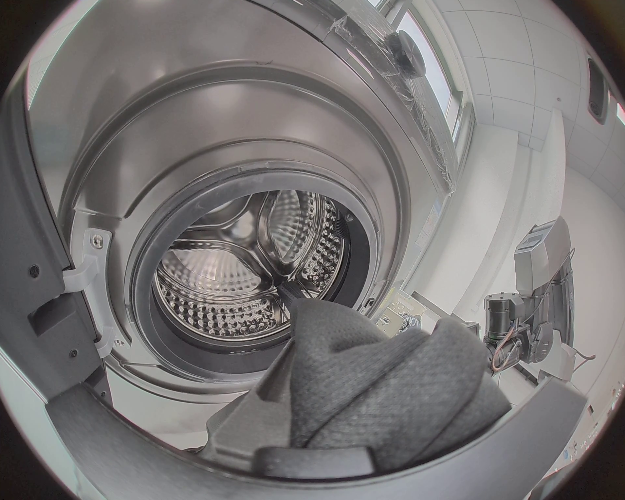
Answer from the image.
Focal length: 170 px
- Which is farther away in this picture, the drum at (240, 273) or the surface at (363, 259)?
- the drum at (240, 273)
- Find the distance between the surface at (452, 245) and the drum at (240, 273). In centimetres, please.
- about 229.6 cm
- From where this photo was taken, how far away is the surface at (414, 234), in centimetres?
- about 28.2 cm
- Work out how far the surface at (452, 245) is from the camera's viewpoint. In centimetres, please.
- about 171.5 cm
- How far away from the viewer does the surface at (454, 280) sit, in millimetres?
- about 1686 mm
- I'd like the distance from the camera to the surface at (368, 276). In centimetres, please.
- about 26.0 cm
